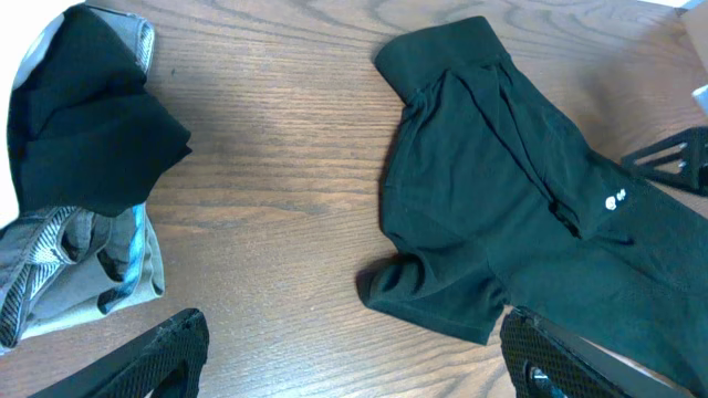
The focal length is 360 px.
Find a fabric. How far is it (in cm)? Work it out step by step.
Pixel: (94, 128)
Opposite edges: (19, 199), (140, 68)
Apparent size = √((140 - 19)² + (199 - 68)²) = 178 px
Real size ≈ 11.2 cm
Distance from the camera = focal length × real size / apparent size = 360 × 11.2 / 178 = 22.7 cm
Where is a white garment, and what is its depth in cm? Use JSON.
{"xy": [25, 27], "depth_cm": 19.3}
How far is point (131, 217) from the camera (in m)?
0.26
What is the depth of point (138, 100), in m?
0.24
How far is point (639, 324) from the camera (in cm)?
45.4
